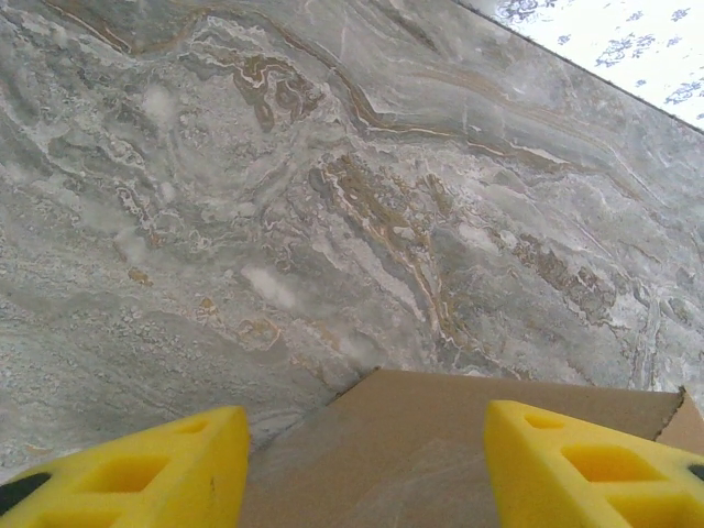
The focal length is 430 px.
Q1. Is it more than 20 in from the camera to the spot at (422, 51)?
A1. no

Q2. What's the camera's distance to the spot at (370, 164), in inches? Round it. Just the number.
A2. 11

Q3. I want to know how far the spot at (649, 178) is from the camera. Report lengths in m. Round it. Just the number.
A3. 0.44

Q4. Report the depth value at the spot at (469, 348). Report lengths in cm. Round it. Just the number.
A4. 29

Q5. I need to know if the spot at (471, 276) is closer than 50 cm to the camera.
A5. yes

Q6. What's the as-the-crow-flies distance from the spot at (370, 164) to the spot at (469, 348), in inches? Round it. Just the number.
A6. 5

